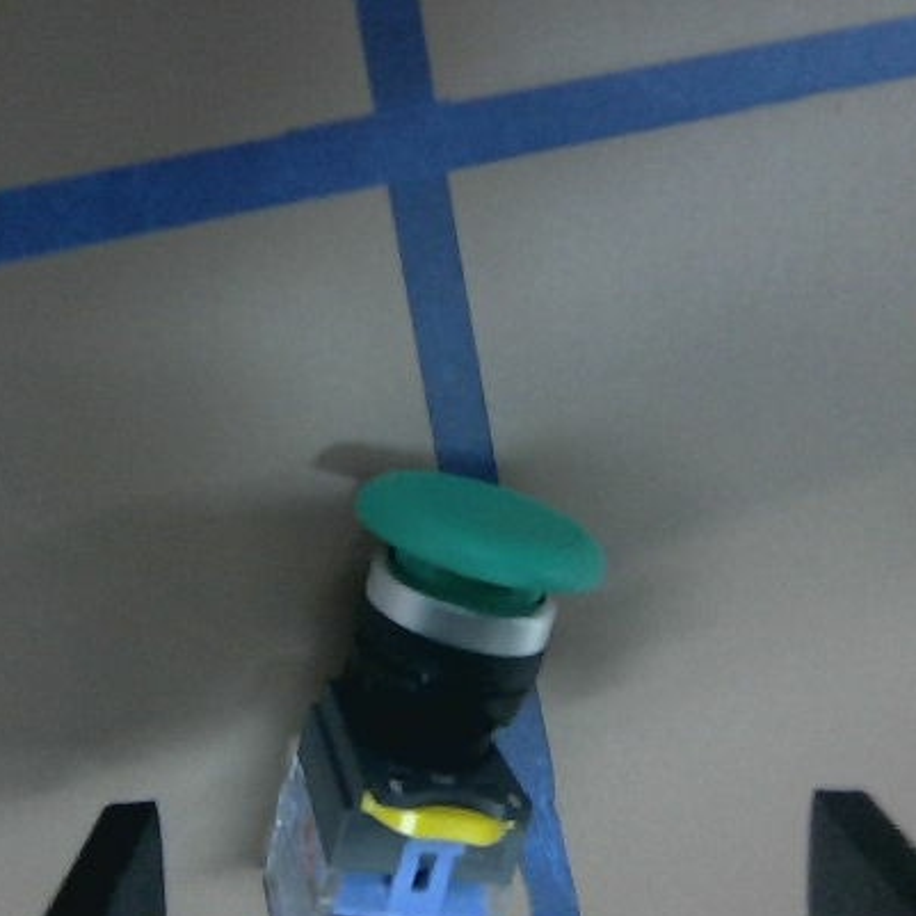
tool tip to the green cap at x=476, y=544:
4.3 cm.
